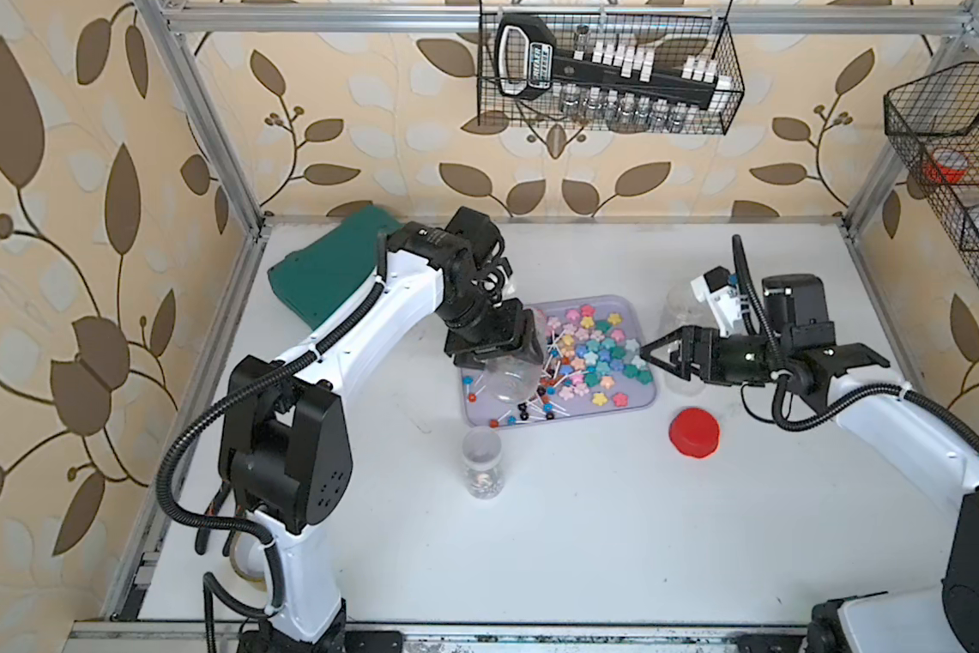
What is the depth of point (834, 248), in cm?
119.4
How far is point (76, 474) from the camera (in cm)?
78.4
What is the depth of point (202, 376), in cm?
106.8
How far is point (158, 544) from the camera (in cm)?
86.8
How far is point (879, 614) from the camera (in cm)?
59.7
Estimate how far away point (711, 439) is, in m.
0.92
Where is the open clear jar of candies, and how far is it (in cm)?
(482, 450), 84.6 cm
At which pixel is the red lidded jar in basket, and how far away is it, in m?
(950, 169), 0.823 m
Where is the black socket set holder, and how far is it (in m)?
(621, 82), 0.846 m
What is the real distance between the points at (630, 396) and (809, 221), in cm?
57.2
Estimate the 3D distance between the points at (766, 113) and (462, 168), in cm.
54.4
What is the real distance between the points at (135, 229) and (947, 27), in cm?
122.0
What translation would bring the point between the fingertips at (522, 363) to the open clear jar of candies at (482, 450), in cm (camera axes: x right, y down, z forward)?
-5.3, 11.5, -0.6
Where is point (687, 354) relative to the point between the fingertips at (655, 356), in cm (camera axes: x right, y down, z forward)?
1.7, -1.3, -9.4
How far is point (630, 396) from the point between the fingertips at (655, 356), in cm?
14.8
